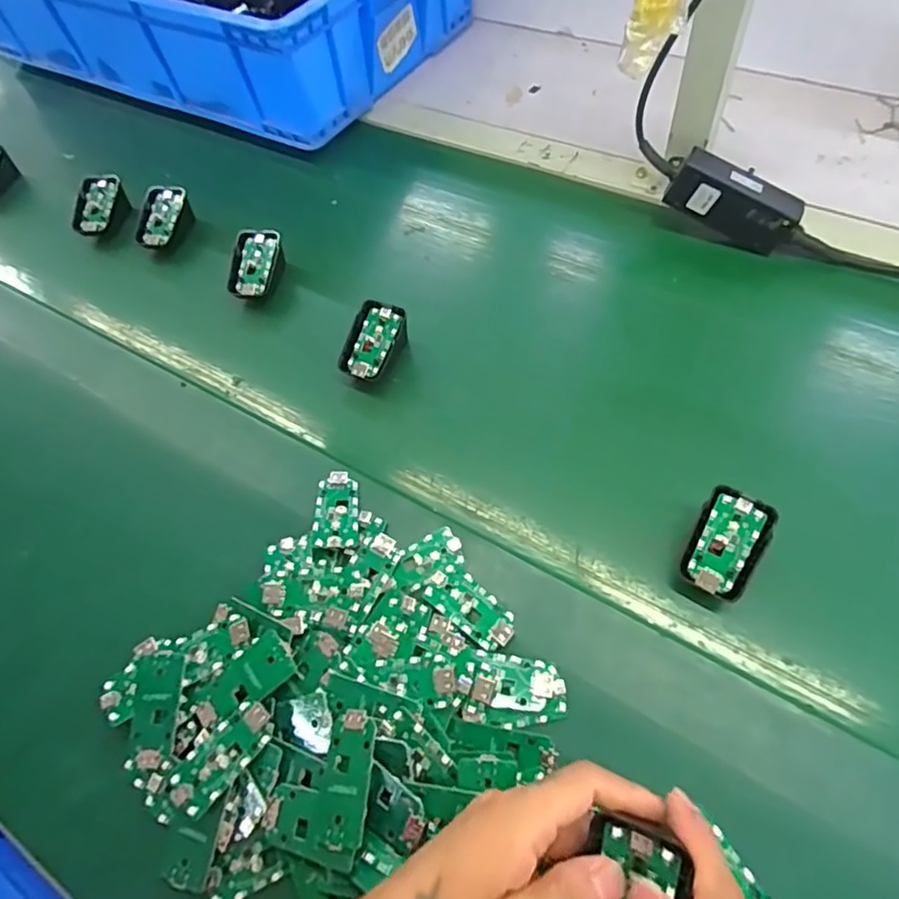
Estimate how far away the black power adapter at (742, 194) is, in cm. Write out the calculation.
Edges: (676, 170), (792, 235)
Physical span ≈ 12.4 cm
Apparent span = √((792 − 676)² + (235 − 170)²) = 133 px
Focal length ≈ 600 px
Distance = focal length × physical span / apparent span = 600 × 12.4 / 133 = 55.9 cm
